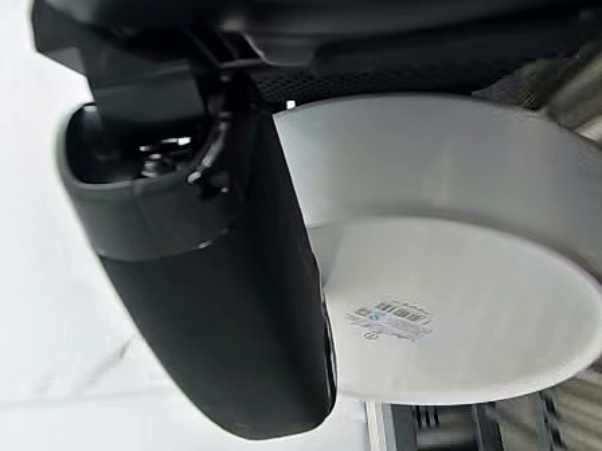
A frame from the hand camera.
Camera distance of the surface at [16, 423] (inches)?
Around 18.3 inches.
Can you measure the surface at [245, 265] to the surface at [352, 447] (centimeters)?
Somewhere around 48.2 centimeters.
